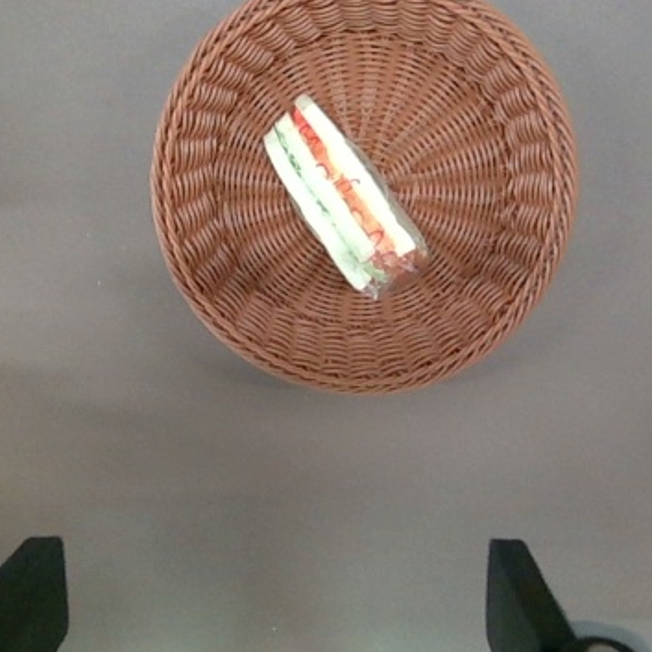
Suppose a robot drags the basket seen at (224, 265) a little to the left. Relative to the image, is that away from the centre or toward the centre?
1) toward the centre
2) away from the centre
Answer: 2
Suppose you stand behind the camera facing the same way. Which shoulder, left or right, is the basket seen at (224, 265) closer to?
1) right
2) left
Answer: 2
